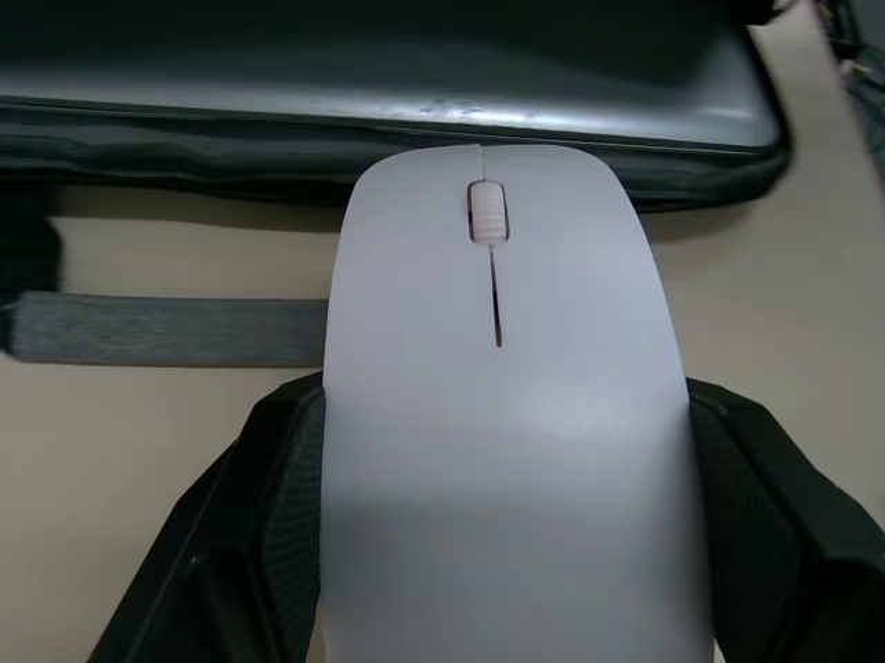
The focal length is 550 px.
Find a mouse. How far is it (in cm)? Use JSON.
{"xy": [515, 517], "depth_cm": 7.5}
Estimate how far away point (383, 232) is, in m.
0.098
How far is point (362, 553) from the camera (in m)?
0.076
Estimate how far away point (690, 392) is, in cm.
8.4
